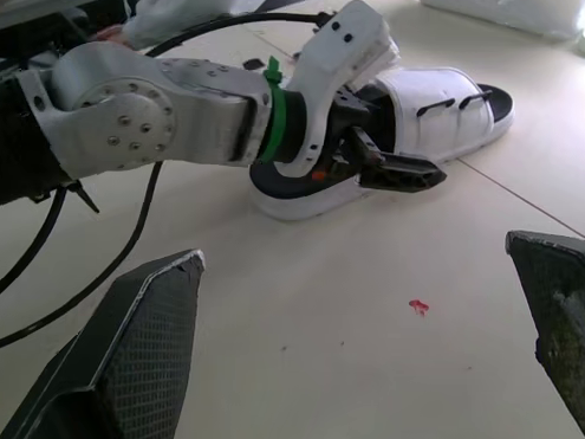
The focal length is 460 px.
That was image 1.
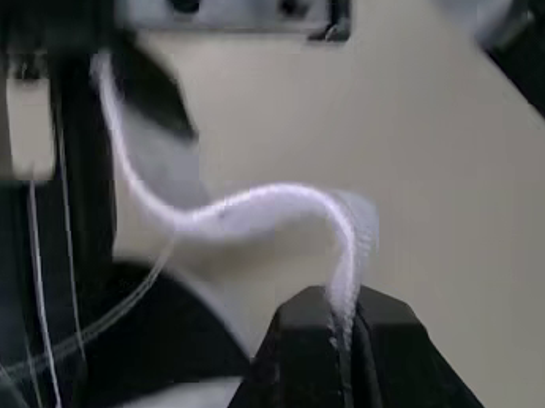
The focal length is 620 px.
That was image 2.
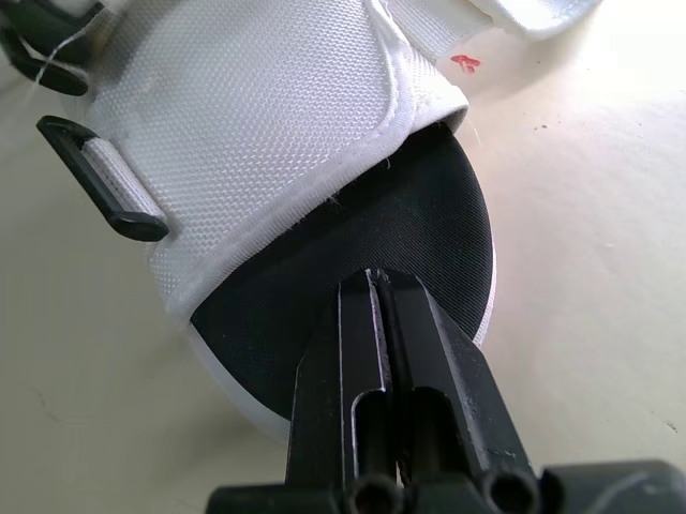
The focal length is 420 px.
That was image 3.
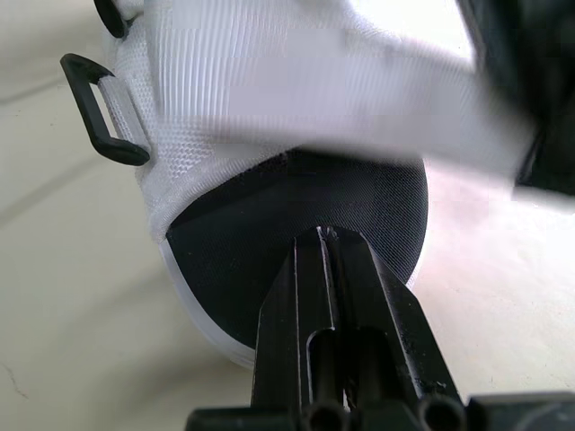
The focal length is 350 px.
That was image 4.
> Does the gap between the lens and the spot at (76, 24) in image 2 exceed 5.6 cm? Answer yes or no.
Yes
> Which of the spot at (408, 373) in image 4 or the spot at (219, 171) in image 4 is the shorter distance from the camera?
The spot at (408, 373) in image 4, it seems.
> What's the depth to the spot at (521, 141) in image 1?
Approximately 39.4 cm.
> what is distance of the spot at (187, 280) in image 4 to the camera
Maybe 10.4 cm.
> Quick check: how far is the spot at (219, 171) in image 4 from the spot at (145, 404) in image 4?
My estimate is 7.8 cm.
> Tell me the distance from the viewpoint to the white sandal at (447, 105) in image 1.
36.6 cm, roughly.
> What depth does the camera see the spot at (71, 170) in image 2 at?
It's 11.5 cm away.
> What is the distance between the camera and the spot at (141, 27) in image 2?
The spot at (141, 27) in image 2 sits about 10.3 cm away.
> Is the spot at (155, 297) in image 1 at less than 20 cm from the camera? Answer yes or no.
Yes
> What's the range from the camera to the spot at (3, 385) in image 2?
Maybe 12.1 cm.
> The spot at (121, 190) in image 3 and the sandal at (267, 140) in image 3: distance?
About 3.4 cm, straight-line.
